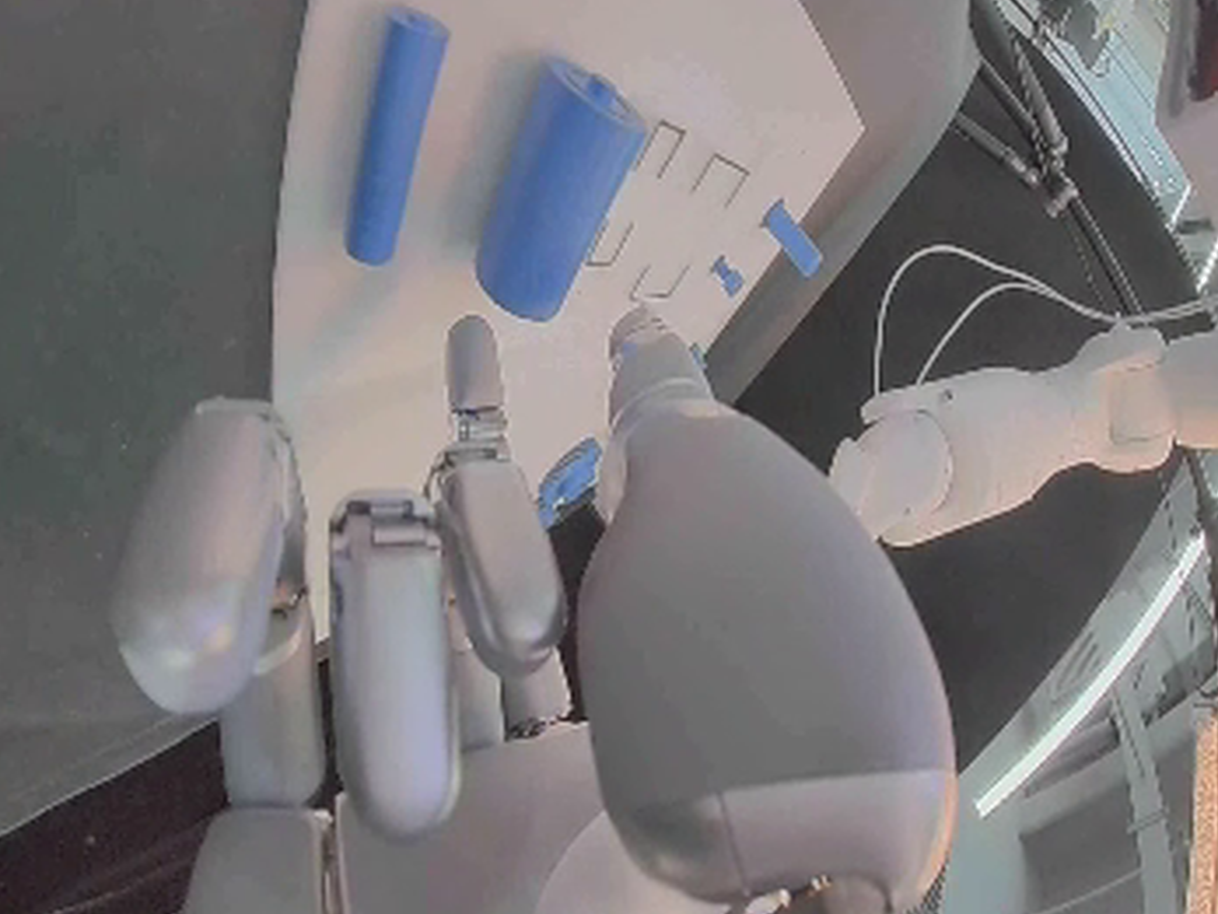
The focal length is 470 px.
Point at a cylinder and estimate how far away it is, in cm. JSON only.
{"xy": [575, 148], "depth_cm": 11.6}
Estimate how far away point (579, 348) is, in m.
0.257
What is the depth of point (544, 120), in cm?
11.6
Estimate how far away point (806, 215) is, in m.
0.370
